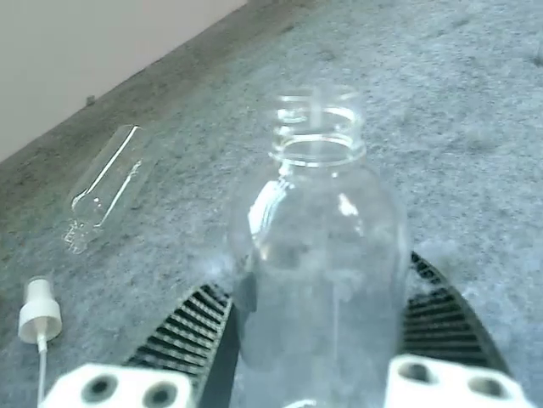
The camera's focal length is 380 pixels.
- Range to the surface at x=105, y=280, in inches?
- That's 10.1 in.
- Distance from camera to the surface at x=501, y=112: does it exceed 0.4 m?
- No
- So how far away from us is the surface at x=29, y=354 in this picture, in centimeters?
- Around 23.1 cm.
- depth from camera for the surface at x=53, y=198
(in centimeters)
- Roughly 33.5 cm.
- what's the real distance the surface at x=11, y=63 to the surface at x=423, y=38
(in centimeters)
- Close to 40.6 cm.
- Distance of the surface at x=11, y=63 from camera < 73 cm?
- Yes
